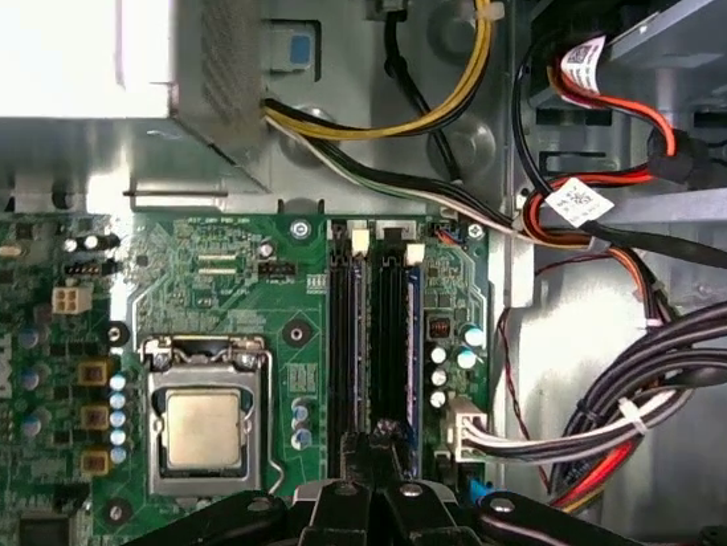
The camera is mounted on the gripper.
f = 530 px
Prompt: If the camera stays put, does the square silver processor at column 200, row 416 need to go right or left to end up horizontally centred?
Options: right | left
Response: right

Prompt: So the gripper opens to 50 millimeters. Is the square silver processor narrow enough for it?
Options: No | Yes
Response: Yes

